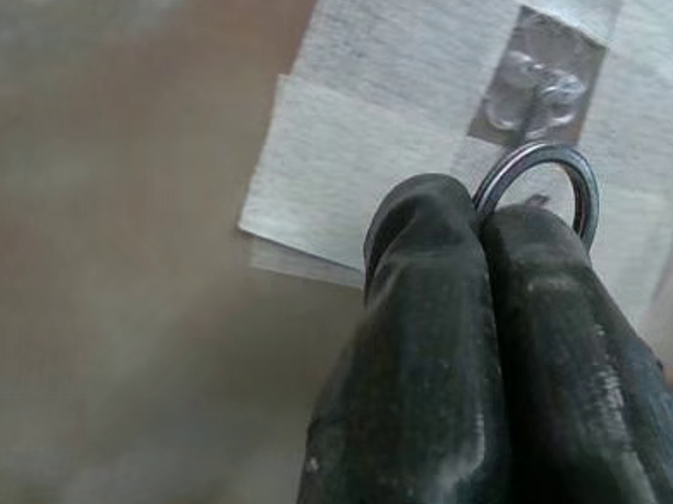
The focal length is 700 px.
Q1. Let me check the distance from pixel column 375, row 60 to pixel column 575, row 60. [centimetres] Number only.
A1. 4.1

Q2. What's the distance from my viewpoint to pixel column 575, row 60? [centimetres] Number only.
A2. 12.7

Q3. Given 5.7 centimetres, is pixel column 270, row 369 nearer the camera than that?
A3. No

